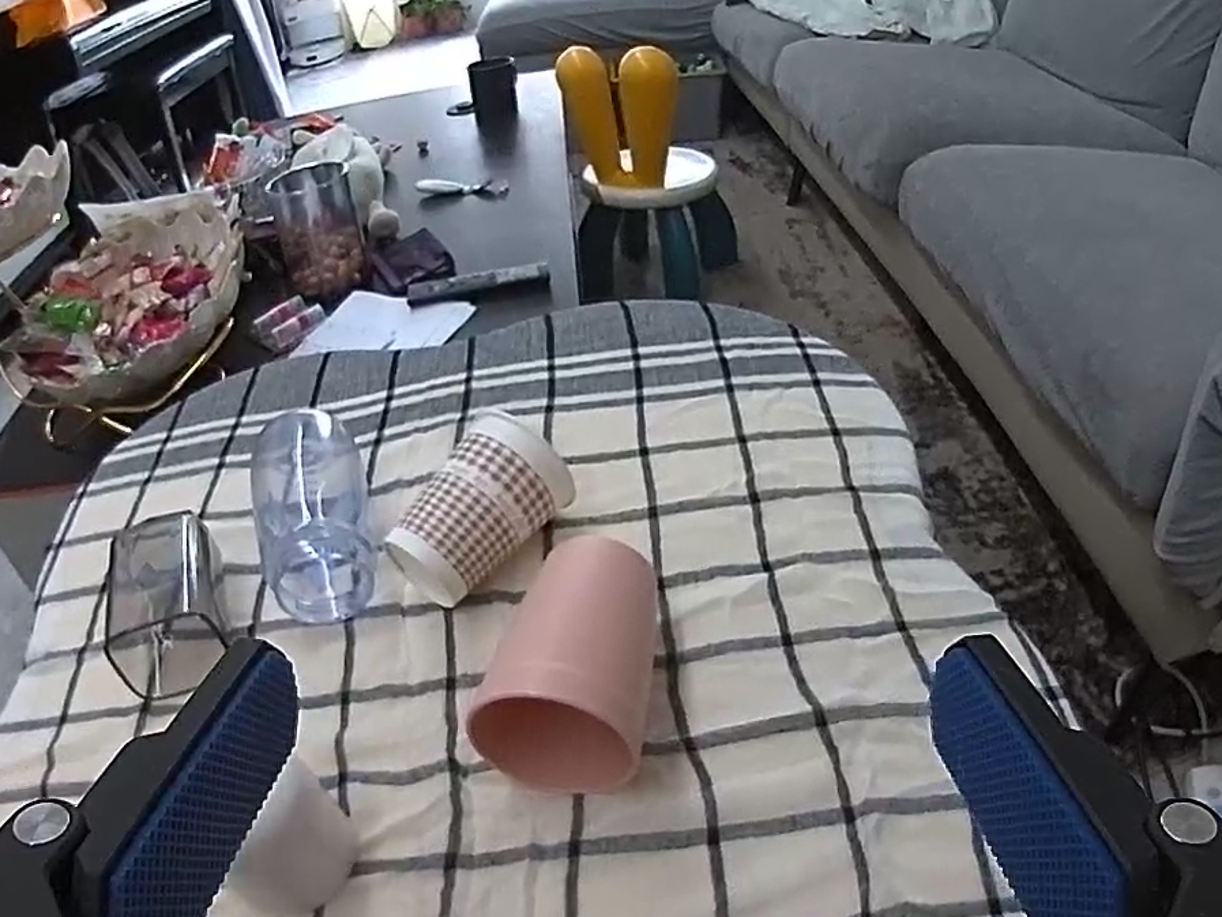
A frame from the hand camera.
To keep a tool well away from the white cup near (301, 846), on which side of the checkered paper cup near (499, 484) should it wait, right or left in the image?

Right

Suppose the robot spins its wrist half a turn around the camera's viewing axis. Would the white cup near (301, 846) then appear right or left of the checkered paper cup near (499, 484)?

Right

